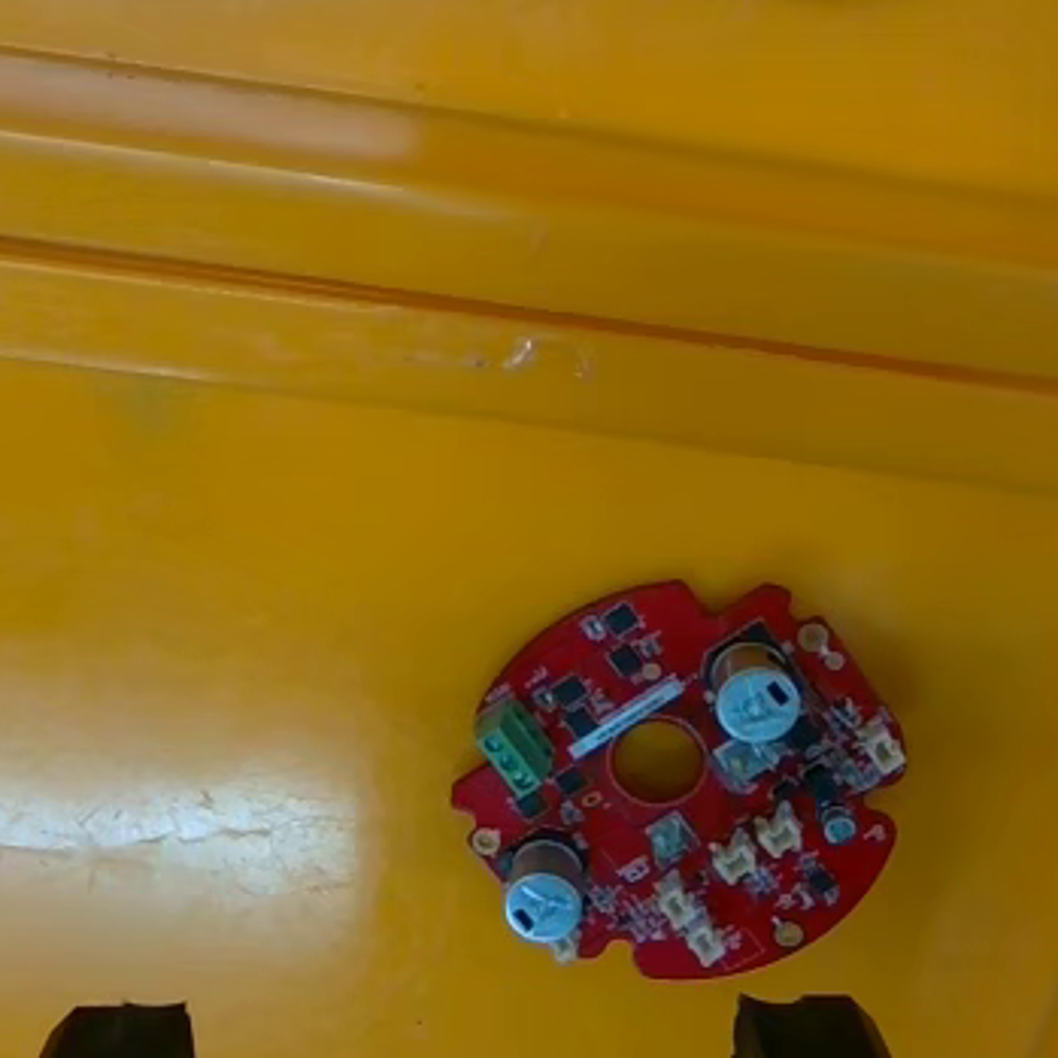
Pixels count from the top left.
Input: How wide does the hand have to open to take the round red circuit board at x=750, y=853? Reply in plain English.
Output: About 0.075 m, judging by the image.
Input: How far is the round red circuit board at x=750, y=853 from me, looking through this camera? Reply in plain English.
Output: 0.253 m from the camera.
